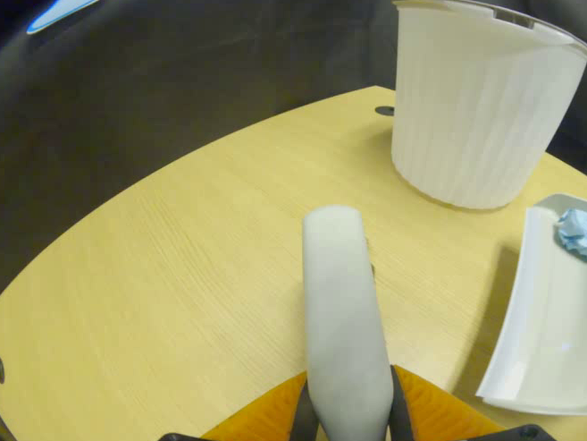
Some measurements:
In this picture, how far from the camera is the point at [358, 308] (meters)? 0.118 meters from the camera.
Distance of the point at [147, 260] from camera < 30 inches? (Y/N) Y
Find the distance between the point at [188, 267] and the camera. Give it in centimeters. I'd say 27.1 centimeters.
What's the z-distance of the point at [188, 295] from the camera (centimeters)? Estimated at 24.9 centimeters.
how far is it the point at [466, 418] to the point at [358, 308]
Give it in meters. They're about 0.072 meters apart.
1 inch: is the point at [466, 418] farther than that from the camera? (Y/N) Y
